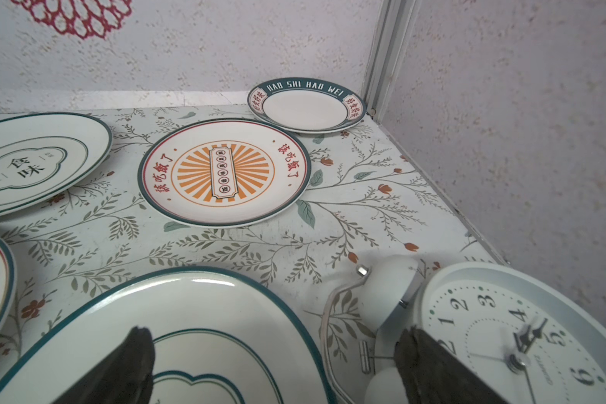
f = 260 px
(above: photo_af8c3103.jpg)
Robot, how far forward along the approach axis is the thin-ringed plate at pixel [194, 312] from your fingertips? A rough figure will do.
3 inches.
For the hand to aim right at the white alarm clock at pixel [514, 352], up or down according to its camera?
Down.
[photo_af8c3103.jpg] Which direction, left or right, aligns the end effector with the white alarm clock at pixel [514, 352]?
Right.
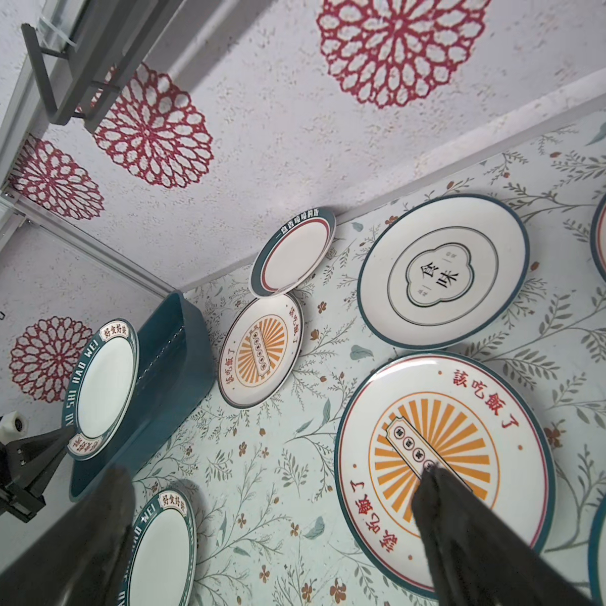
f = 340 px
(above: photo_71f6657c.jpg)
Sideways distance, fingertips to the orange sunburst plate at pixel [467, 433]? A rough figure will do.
6 inches right.
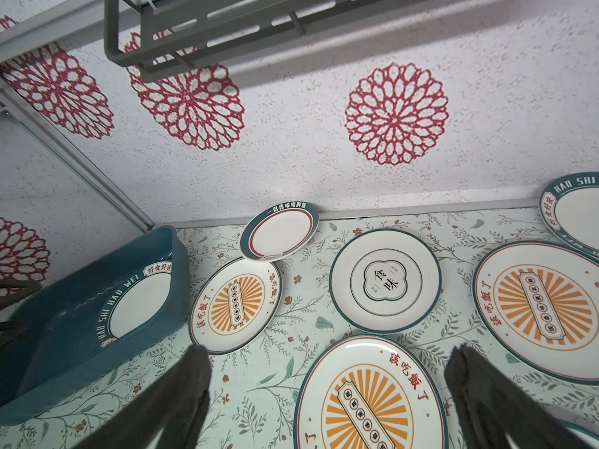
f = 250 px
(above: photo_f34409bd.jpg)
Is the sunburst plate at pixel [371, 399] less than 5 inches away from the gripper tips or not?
No.
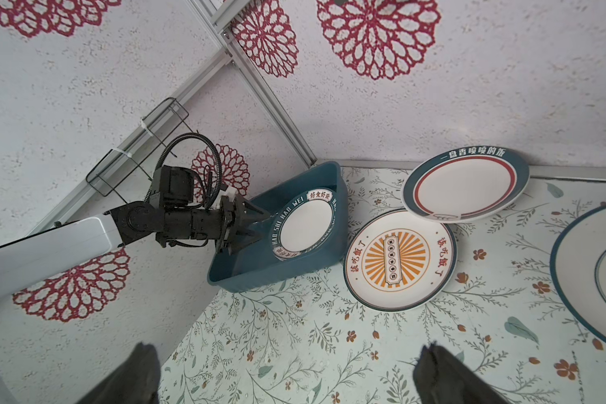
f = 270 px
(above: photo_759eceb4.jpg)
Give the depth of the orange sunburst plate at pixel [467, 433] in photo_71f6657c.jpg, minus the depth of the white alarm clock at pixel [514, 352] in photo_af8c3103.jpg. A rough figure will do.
6 inches.
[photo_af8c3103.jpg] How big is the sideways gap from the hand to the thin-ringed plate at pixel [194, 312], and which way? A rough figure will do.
2 inches left.
